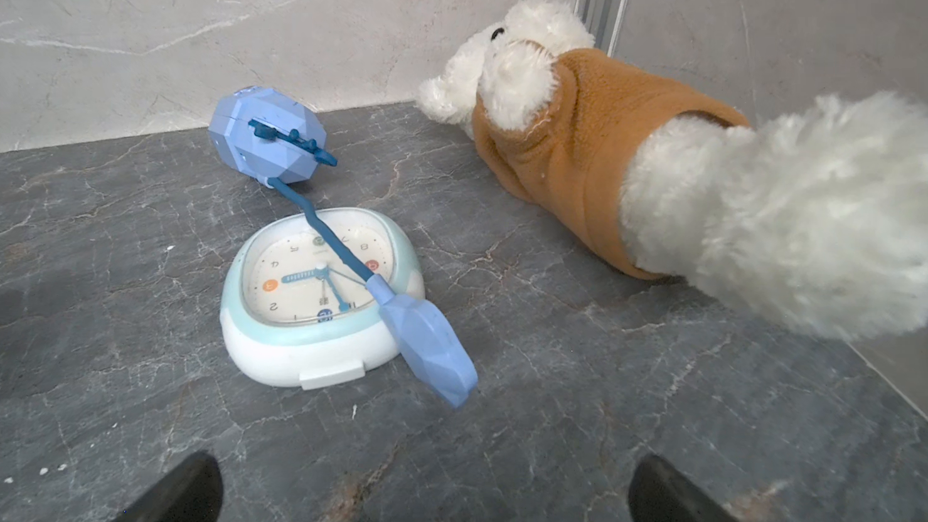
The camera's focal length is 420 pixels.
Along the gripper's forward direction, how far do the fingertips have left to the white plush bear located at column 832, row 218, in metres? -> 0.041 m
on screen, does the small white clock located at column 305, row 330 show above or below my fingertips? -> above
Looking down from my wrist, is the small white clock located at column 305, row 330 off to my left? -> yes
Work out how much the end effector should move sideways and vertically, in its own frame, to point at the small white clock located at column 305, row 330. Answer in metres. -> 0.054 m to the left and 0.037 m down
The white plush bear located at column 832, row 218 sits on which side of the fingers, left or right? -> right
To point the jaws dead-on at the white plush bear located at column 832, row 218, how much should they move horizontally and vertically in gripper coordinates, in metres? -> 0.111 m to the right and 0.039 m up
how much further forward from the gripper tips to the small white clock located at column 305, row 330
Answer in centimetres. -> 9.2 cm
